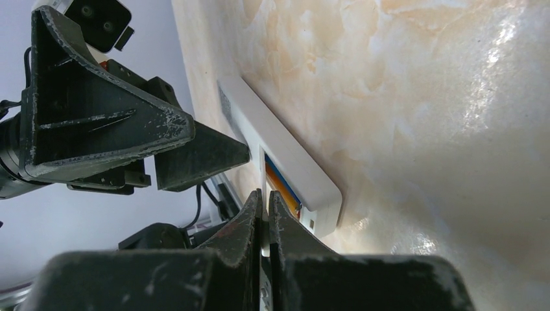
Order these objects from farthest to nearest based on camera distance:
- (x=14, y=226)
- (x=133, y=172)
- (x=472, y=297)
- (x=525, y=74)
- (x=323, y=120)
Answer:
(x=14, y=226) > (x=133, y=172) > (x=323, y=120) > (x=472, y=297) > (x=525, y=74)

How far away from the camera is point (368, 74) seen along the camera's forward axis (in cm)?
10.5

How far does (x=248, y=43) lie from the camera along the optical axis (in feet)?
0.66

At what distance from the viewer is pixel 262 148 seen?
0.562 feet

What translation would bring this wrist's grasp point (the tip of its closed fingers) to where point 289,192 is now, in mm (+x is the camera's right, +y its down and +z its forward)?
(12, -1, 5)

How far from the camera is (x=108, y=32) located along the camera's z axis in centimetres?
22.5

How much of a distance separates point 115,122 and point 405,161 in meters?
0.14

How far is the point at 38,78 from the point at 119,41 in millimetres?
105

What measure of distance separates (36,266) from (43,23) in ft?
2.22

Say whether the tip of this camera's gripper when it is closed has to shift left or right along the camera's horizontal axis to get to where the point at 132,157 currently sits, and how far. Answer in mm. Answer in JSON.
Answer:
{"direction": "left", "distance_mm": 68}

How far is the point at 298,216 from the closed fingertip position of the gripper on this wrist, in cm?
2.1

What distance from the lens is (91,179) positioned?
167 millimetres

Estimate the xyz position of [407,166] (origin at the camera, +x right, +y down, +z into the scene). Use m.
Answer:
(0.047, 0.003, 0.099)

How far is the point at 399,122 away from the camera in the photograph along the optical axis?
0.10 metres

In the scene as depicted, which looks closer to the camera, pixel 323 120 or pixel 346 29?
pixel 346 29

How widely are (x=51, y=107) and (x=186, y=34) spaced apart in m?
0.29

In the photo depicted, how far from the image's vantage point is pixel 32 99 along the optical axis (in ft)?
0.47

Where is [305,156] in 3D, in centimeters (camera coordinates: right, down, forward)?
(1.7, 0.0, 15.5)

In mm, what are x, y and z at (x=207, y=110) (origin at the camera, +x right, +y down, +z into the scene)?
(-100, -69, 414)

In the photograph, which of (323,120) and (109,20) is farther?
(109,20)

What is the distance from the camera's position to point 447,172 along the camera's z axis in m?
0.09

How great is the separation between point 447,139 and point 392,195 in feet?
0.12

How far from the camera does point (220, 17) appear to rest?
24.1 cm

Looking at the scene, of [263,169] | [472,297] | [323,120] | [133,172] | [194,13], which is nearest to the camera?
[472,297]

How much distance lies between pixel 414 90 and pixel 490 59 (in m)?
0.02

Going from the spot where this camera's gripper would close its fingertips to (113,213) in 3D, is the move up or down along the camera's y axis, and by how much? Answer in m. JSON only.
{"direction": "down", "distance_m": 0.105}

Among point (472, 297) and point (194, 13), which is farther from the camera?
point (194, 13)
